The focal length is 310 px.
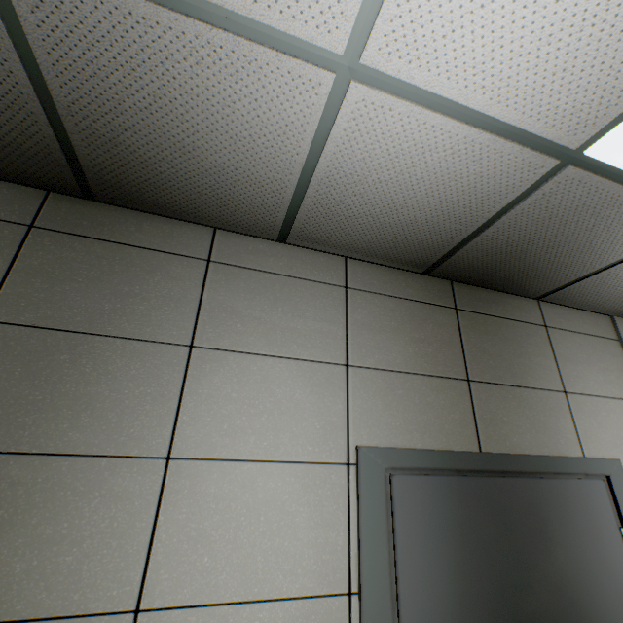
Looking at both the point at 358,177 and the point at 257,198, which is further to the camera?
the point at 257,198

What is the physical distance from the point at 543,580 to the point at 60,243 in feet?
9.55

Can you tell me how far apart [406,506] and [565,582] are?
0.96 m

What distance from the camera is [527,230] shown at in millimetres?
1687

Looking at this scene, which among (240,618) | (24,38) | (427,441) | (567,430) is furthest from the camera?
(567,430)

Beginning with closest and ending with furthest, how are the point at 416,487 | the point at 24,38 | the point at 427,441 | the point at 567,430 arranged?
the point at 24,38
the point at 416,487
the point at 427,441
the point at 567,430

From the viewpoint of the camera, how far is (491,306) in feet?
7.38

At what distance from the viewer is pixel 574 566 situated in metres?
1.65

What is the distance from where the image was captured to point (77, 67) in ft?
3.42

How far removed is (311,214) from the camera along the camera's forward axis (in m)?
1.64

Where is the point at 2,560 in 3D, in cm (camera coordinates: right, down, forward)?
(-104, 83, 104)

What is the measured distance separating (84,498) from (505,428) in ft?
7.03

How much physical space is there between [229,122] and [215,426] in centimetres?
127

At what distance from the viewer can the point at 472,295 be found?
2.23 m

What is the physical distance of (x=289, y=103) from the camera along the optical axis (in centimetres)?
112

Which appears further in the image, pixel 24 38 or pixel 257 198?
pixel 257 198

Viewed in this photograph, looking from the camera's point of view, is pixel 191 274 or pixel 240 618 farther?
pixel 191 274

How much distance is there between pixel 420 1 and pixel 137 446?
1.79 m

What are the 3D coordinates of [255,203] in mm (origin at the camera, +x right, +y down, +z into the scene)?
(-285, -547, 1584)

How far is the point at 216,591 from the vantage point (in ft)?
3.88

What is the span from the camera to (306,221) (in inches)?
66.5

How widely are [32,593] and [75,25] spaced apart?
181 centimetres

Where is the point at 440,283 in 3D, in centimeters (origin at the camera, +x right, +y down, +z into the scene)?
(90, -19, 218)
